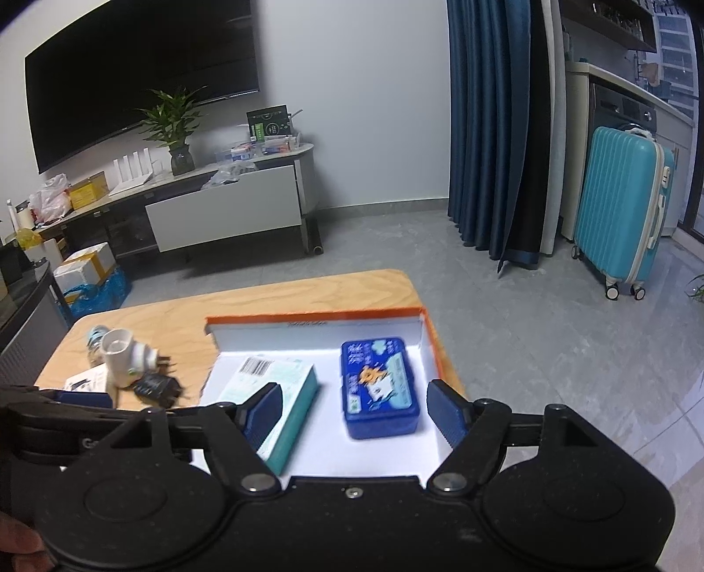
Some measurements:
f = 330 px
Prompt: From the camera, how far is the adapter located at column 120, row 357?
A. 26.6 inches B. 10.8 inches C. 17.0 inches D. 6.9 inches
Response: B. 10.8 inches

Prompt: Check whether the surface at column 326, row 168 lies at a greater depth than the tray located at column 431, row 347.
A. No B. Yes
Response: B. Yes

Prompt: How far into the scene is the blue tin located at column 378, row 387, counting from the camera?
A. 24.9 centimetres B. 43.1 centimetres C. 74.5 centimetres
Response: A. 24.9 centimetres

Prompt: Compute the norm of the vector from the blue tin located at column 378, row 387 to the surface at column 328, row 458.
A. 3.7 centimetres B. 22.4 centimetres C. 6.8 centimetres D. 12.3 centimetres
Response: C. 6.8 centimetres

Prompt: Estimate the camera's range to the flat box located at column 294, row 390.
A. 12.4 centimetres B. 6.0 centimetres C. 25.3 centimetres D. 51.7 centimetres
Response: C. 25.3 centimetres

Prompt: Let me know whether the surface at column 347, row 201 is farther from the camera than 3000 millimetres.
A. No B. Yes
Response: A. No

